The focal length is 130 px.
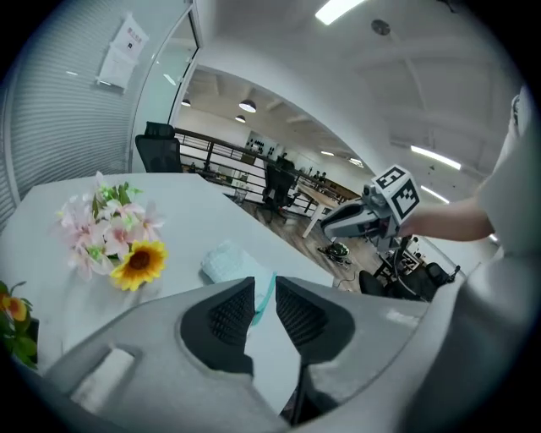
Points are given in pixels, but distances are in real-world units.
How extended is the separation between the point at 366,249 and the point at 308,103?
13.735ft

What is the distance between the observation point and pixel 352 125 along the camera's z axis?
2469mm

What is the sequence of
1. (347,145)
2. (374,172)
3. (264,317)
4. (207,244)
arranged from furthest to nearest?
(374,172), (347,145), (207,244), (264,317)

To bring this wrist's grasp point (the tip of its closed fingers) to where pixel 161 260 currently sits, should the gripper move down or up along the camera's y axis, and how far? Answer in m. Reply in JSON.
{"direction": "down", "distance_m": 0.030}

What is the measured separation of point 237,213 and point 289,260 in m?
0.32

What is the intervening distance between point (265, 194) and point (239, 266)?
2.07 metres

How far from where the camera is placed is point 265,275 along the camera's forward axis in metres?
0.33

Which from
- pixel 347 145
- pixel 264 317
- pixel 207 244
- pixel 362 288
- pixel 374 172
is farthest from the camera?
pixel 374 172

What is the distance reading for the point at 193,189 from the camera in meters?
0.62

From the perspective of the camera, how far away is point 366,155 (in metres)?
3.08

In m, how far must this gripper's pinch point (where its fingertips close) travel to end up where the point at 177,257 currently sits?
0.30

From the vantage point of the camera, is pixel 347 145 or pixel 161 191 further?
pixel 347 145

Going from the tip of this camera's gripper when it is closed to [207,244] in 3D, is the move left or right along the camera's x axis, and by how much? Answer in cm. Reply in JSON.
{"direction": "left", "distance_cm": 19.4}

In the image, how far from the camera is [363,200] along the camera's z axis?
0.797 ft

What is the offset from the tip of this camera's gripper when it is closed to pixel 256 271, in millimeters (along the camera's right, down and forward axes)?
(-39, 97, 209)

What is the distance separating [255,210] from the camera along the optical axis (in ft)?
8.38

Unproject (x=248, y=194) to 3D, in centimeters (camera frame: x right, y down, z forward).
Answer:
(-45.0, -44.6, 280.0)

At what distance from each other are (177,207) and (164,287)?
330 millimetres

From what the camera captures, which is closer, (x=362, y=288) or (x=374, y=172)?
(x=362, y=288)

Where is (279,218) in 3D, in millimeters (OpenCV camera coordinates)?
(234, 78, 2690)

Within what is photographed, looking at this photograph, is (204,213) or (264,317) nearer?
(264,317)

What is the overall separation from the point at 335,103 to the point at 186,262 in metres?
3.56

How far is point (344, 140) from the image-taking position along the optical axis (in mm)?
2647

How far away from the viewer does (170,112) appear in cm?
131.5

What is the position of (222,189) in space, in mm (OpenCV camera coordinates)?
(-957, -546, 2574)

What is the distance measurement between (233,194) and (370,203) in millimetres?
2499

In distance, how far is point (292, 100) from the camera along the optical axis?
6.233 feet
